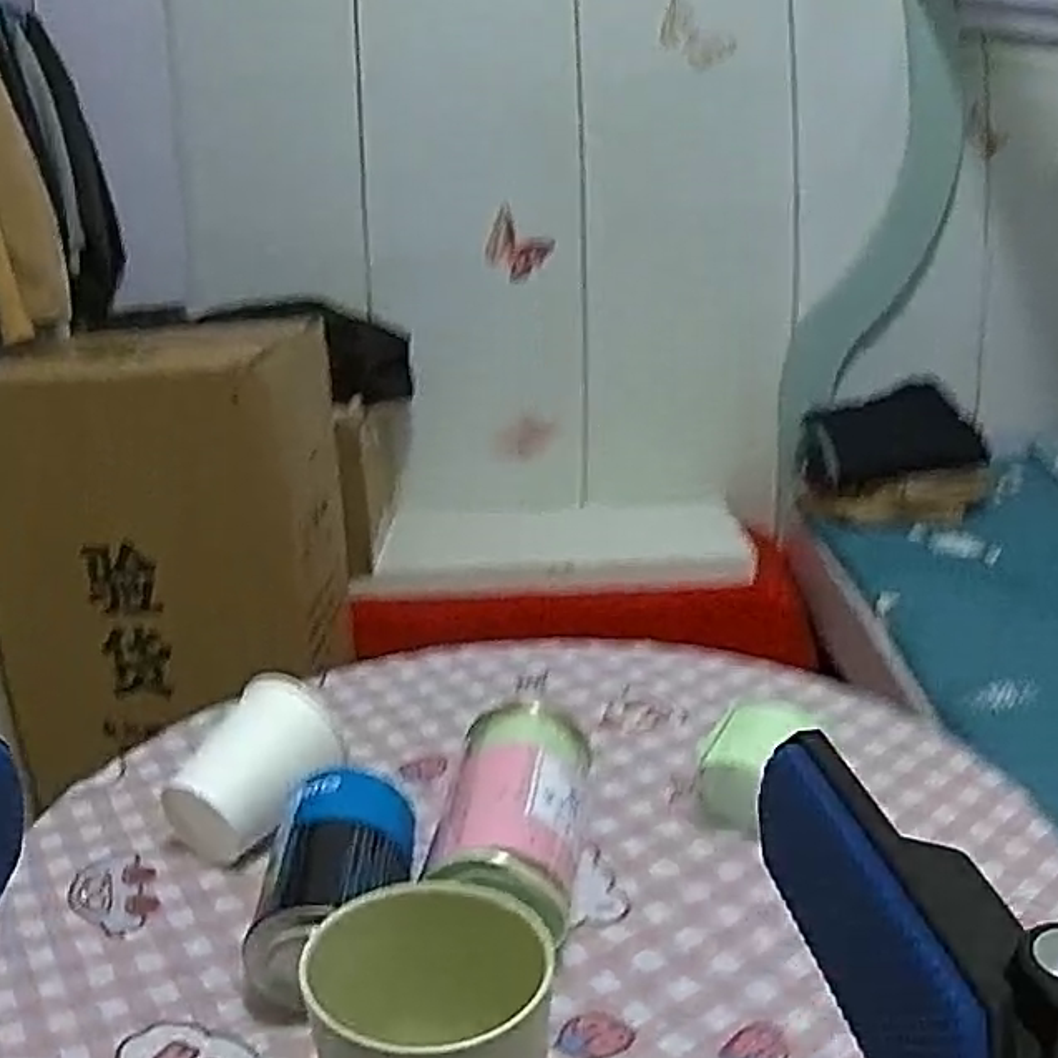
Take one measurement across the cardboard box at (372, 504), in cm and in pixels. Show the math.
Real span ≈ 28.9 cm
Edges: (372, 406), (372, 570)
Span in pixels = 570 - 406 = 164 px
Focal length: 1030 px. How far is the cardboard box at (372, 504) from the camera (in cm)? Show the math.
Depth = focal length * real span / span in pixels = 1030 * 28.9 / 164 = 181.5 cm
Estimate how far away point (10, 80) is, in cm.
149.1
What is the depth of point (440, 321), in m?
1.865
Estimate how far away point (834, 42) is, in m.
1.626
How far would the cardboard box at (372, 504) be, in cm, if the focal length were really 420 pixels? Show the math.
Depth = focal length * real span / span in pixels = 420 * 28.9 / 164 = 74.0 cm
